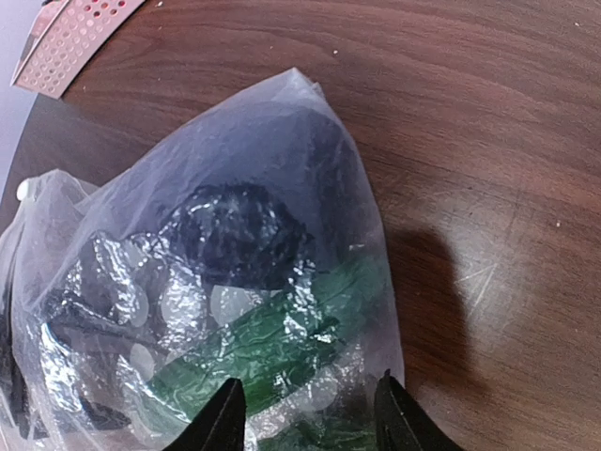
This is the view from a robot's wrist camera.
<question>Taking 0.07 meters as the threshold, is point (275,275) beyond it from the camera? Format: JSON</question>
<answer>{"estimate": true}</answer>
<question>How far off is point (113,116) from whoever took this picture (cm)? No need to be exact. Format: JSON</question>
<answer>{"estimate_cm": 25}</answer>
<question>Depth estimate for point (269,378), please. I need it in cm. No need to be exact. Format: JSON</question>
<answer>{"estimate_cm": 12}</answer>
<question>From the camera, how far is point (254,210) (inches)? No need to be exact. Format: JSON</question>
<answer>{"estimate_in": 5}</answer>
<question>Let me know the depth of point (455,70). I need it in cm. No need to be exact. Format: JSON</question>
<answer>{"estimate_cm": 14}</answer>
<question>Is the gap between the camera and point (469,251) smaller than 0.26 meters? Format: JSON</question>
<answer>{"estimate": true}</answer>
